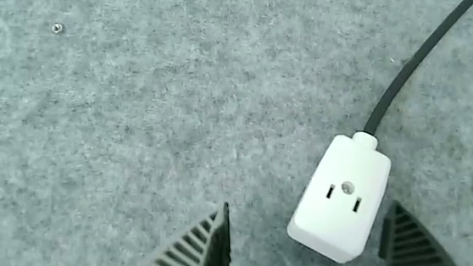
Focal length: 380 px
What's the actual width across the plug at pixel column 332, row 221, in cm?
2.9

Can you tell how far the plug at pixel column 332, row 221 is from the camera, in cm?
14.9

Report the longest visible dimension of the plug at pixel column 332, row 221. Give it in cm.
5.7

